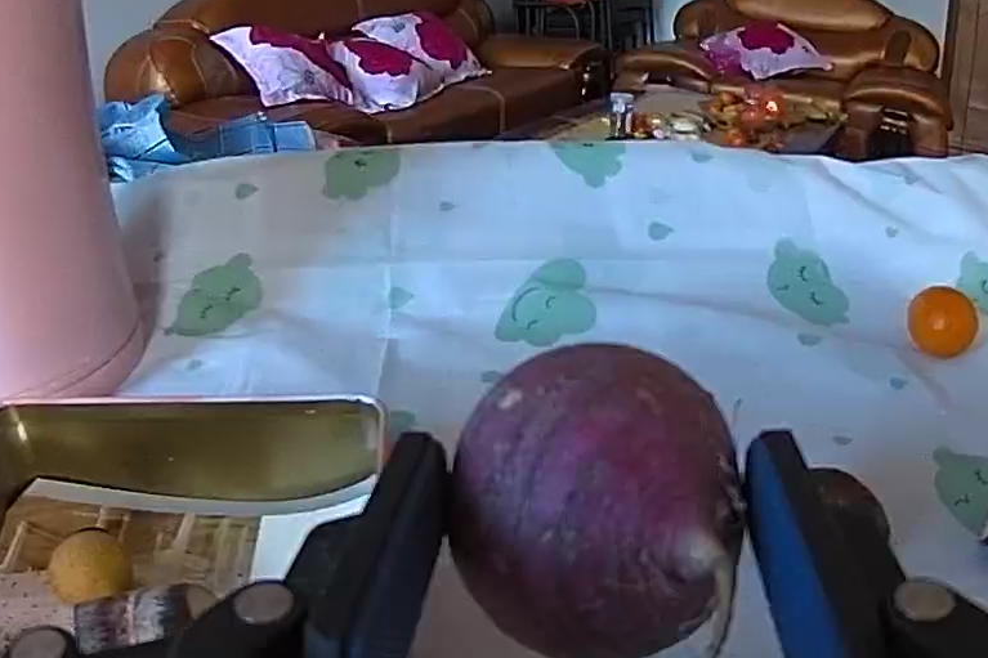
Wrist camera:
**Question:** The round purple fruit at (599, 531) less wide than 2.8 centimeters?
**Answer:** nope

**Question:** Ranking the small yellow fruit at (90, 565) and the round purple fruit at (599, 531) by distance from the camera, which comes out farther?
**Answer:** the small yellow fruit

**Question:** Depth reading at the open gold-lined tin, in centimeters? No need to be exact.
**Answer:** 23 centimeters

